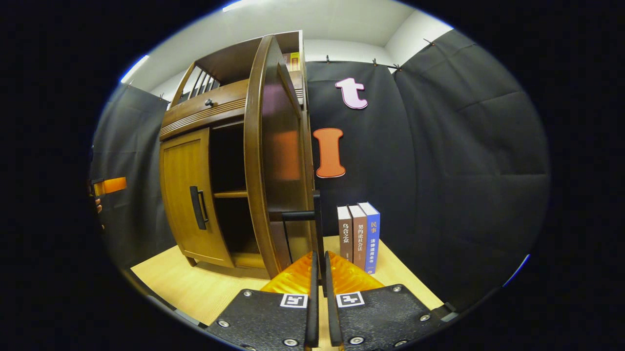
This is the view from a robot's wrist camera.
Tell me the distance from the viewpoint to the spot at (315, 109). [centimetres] 90.0
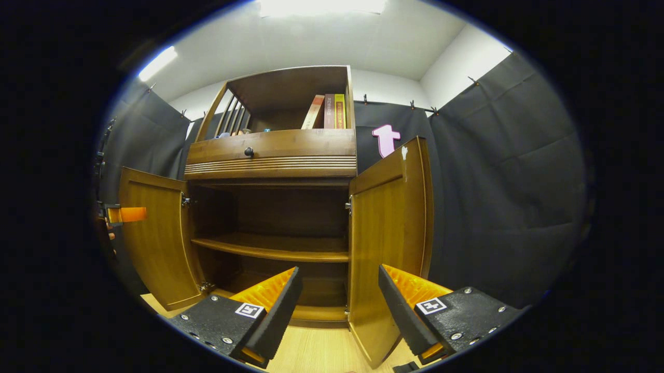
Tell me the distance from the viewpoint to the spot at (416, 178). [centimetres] 14.2
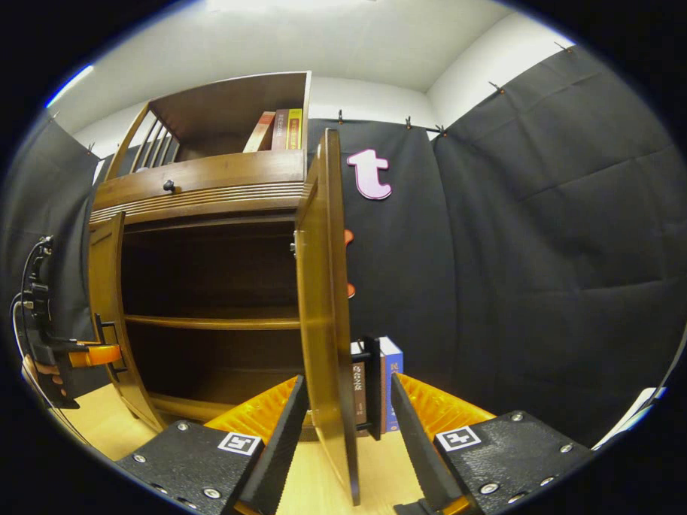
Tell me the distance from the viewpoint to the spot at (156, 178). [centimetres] 40.1
